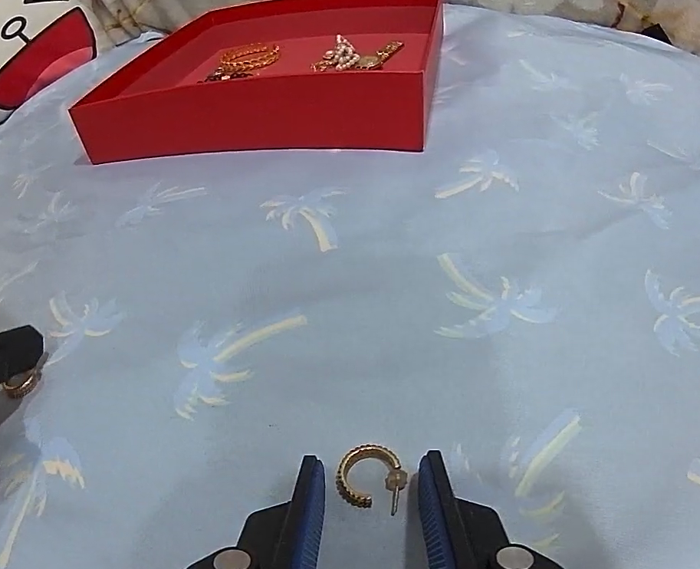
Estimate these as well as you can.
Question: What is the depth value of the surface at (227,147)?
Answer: 28.2 cm

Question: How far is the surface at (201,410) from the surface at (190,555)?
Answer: 4.8 cm

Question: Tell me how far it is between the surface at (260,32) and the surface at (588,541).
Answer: 50.5 cm

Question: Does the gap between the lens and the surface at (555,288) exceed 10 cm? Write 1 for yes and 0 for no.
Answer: 1

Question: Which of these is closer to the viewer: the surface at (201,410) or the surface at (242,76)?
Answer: the surface at (201,410)

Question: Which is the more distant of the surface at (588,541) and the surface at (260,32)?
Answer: the surface at (260,32)

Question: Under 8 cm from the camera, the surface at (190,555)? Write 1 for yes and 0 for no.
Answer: 0

